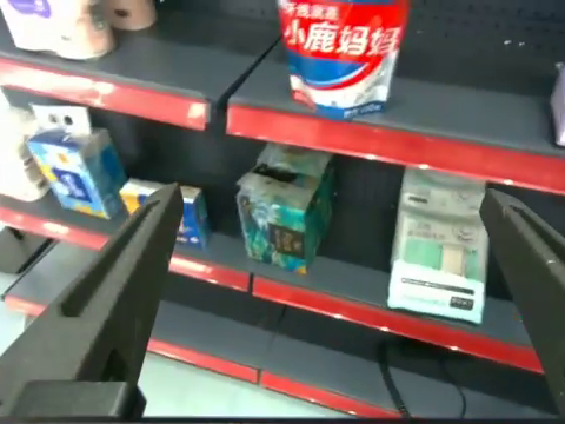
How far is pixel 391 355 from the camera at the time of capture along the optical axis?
99.9 cm

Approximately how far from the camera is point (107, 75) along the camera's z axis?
1.808 feet

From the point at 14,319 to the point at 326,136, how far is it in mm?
1180

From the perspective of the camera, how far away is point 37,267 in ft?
3.828

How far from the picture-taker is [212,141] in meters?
0.896

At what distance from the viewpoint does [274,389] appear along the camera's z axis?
989mm

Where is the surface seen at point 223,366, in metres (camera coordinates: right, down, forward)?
(-0.150, 0.397, 0.993)

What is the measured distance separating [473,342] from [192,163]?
71.9 cm

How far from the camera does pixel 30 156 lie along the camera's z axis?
0.853m

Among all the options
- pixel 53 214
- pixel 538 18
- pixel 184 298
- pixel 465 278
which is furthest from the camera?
pixel 184 298

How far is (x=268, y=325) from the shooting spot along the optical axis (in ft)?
3.463

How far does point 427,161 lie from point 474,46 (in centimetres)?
30.7

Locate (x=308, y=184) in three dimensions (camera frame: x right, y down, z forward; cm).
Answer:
(4.9, -4.9, 69.3)

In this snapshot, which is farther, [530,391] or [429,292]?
[530,391]

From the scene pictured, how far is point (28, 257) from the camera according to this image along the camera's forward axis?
4.322 feet

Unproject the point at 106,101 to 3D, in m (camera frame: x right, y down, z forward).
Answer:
(-0.245, -0.154, 0.559)

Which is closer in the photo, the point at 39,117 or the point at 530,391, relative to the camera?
the point at 39,117

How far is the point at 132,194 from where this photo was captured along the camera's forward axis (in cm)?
75.7

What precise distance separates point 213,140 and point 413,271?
1.701ft

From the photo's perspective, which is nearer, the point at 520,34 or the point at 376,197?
the point at 520,34

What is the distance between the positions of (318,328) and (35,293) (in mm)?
783

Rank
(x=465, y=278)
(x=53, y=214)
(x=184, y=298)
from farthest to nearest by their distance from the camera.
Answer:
1. (x=184, y=298)
2. (x=53, y=214)
3. (x=465, y=278)

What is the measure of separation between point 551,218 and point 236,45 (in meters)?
0.712
